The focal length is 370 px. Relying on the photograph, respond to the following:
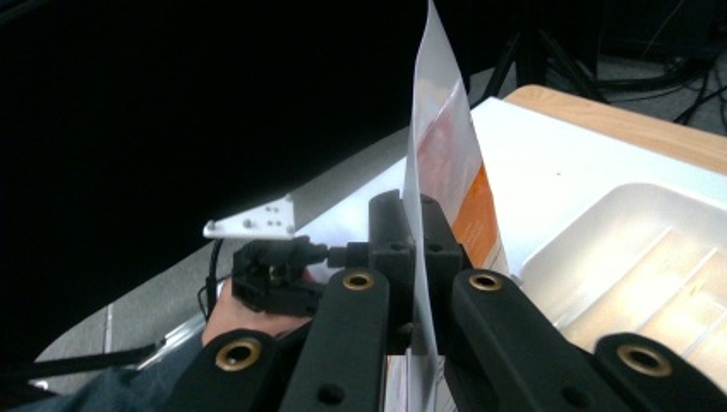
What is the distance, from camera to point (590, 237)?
30.3cm

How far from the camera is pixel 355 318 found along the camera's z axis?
6.3 centimetres

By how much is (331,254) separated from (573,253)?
0.233 meters

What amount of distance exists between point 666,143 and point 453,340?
508 mm

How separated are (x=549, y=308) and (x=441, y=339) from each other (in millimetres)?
284

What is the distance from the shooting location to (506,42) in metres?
1.540

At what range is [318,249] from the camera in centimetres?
40.2

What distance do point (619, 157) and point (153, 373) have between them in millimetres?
537

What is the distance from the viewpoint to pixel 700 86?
1.332 m

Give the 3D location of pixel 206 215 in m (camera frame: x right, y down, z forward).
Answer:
(-0.551, 0.035, 1.315)

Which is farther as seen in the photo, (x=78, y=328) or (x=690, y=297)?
(x=78, y=328)

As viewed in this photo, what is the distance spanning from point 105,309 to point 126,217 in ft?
2.193

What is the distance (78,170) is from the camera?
103.8 centimetres

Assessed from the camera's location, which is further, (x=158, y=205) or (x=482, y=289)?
(x=158, y=205)

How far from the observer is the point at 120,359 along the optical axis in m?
1.275

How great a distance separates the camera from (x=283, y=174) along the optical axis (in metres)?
1.352

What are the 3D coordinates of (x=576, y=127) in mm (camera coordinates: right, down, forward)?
(276, -100, 478)

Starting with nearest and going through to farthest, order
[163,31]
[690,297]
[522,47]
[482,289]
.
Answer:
[482,289] < [690,297] < [163,31] < [522,47]

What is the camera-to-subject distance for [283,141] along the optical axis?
1279 mm

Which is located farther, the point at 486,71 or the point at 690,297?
the point at 486,71

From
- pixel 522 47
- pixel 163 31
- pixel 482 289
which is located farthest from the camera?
pixel 522 47

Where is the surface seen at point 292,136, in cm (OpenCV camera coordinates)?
(-24.2, -23.8, 128.4)

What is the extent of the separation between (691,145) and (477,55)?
4.000 ft
